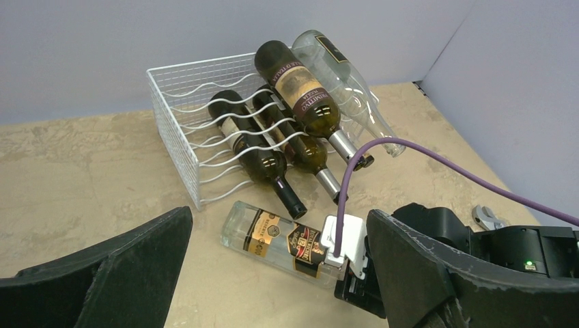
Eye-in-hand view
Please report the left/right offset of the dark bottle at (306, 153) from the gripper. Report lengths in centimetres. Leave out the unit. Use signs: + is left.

-3.3

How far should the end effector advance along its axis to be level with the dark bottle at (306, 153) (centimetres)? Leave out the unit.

30.9

